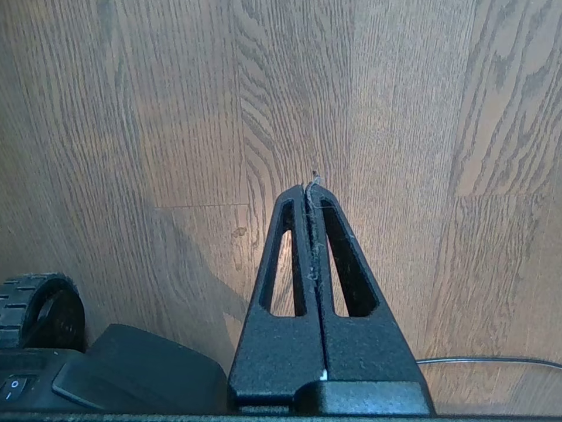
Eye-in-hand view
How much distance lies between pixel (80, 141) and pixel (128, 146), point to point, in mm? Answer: about 59 mm
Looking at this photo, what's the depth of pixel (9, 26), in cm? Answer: about 40.1 cm
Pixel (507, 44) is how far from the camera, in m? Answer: about 0.406 m
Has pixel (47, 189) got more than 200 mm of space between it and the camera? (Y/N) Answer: Y
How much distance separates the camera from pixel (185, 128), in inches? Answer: about 17.6 in
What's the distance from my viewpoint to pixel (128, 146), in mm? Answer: about 455 mm
